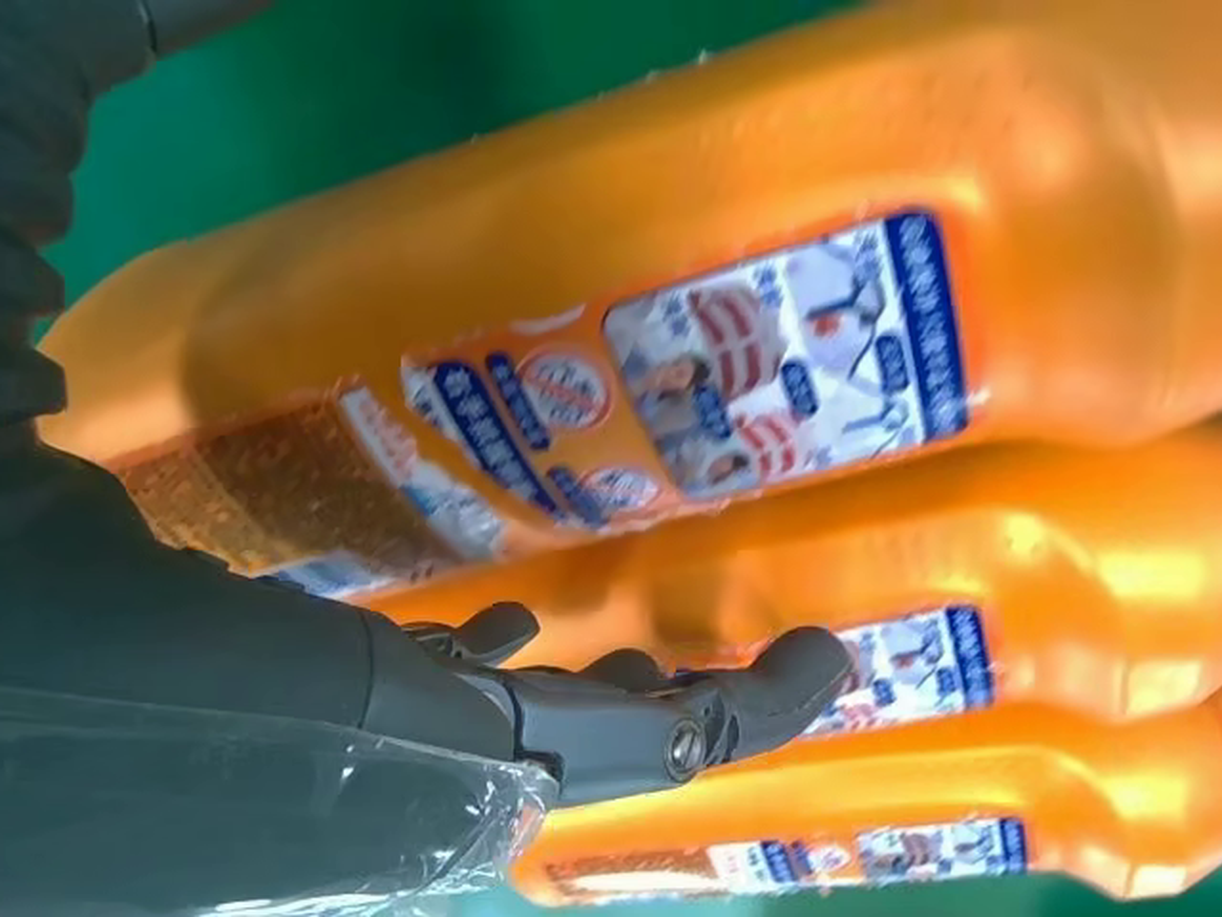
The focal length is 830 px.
**How far away from the viewer does the label seen at <644, 405> sit?
a) 137 mm b) 526 mm c) 269 mm**
a

**How far away from the viewer does the bottle seen at <982, 220> sit?
a) 1016 mm b) 117 mm c) 495 mm d) 241 mm**
b

**I'm curious how long the label seen at <644, 405> is.
a) 130 mm b) 83 mm c) 53 mm**
b

